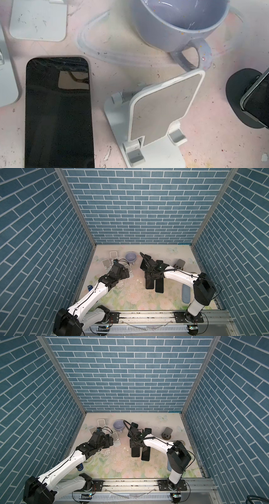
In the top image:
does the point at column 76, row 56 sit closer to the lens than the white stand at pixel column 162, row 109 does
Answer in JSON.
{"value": false}
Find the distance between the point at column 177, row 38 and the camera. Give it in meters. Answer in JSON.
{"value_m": 0.24}
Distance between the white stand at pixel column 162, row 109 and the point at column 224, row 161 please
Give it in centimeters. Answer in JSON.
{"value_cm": 15}
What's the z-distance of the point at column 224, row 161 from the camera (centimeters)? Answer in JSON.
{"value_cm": 27}
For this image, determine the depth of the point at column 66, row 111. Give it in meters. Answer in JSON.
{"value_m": 0.24}
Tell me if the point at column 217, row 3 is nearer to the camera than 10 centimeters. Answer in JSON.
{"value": false}
